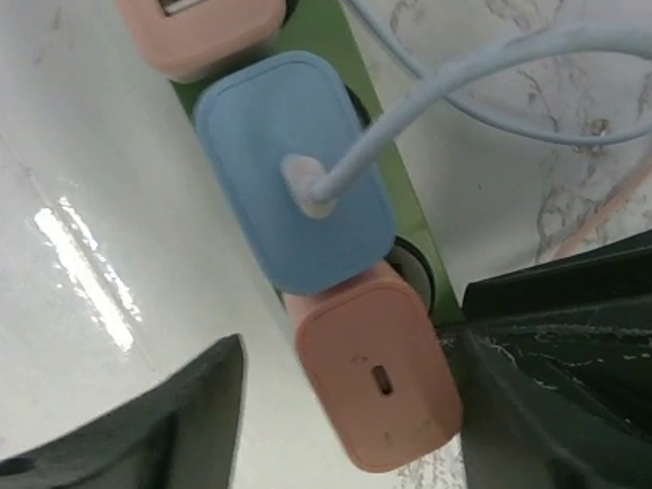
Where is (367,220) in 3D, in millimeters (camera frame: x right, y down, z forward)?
(8, -5, 117)

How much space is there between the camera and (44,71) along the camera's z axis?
0.17m

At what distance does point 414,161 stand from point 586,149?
59mm

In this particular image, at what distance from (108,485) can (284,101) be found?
2.70 inches

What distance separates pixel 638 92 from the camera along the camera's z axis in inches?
7.87

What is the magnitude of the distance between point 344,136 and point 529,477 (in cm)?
6.5

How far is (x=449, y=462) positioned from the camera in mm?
222

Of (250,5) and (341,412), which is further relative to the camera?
(341,412)

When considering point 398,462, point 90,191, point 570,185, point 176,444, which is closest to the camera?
point 176,444

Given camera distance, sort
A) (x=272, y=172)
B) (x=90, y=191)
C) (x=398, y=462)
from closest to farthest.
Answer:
(x=272, y=172) → (x=398, y=462) → (x=90, y=191)

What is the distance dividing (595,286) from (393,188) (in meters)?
0.06

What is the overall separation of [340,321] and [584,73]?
0.13 metres

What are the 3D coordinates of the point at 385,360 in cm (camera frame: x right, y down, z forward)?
(1.2, 2.4, 12.6)

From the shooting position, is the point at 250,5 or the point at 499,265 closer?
the point at 250,5

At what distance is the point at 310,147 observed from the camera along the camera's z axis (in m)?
0.11

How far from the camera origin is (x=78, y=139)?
0.18 m

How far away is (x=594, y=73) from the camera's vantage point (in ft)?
0.64

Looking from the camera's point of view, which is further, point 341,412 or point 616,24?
point 616,24

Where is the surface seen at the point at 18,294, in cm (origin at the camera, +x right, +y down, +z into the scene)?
(-9.0, 1.5, 18.3)

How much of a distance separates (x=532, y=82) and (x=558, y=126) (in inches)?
0.67

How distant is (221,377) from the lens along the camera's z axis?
0.12m

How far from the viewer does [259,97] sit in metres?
0.11

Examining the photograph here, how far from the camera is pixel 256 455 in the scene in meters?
0.21
